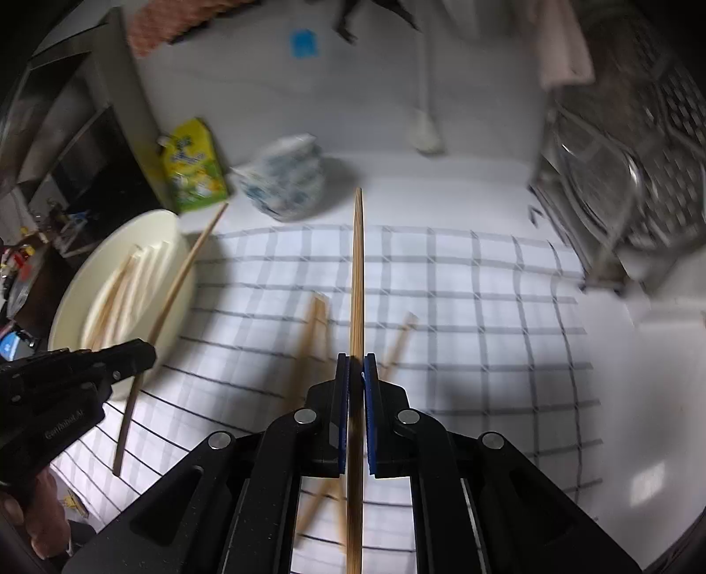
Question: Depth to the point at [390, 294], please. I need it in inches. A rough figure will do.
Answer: ~11 in

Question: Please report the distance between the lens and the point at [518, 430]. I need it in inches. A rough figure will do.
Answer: ~7 in

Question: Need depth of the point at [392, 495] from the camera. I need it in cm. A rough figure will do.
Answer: ~17 cm

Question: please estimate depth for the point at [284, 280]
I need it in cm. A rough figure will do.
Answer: ~30 cm

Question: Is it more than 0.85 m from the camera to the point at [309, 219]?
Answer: nope

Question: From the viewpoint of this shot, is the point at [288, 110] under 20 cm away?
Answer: nope

